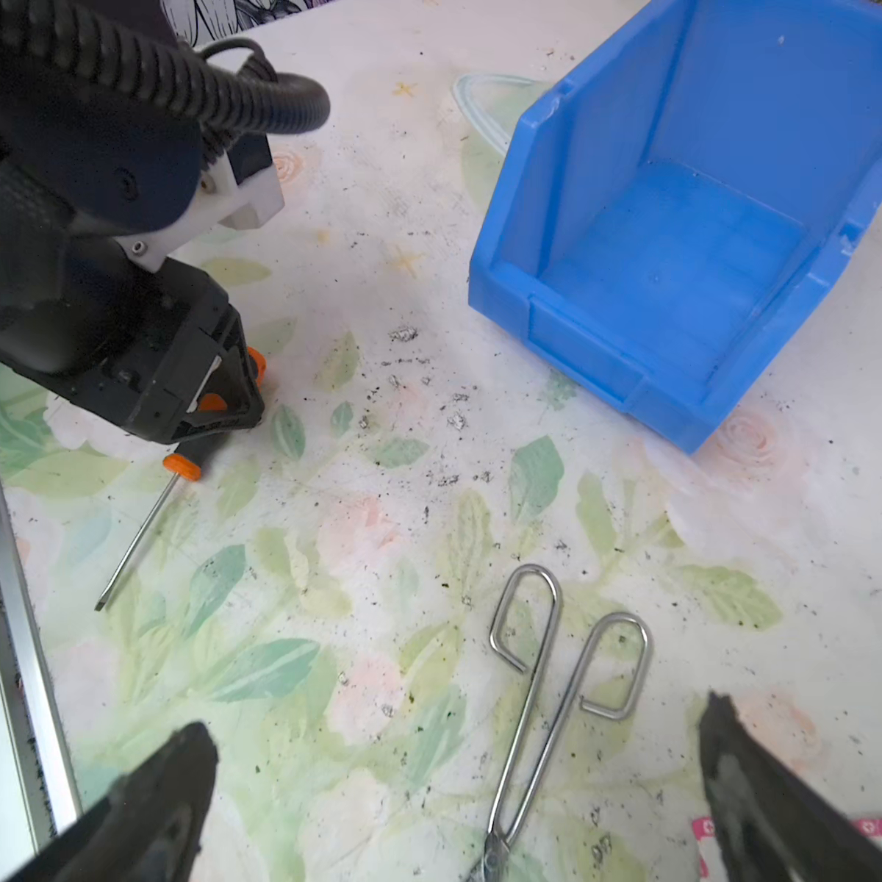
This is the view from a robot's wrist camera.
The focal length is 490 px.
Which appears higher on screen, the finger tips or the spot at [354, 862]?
The finger tips are higher in the photo.
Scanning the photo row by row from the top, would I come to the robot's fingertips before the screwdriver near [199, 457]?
No.
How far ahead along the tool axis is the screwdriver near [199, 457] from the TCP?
The screwdriver near [199, 457]: 7.7 inches.
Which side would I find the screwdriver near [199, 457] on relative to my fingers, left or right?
Left, no doubt.
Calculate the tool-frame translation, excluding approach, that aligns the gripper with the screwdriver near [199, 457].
Shift 5.8 inches to the left and 1.5 inches down.
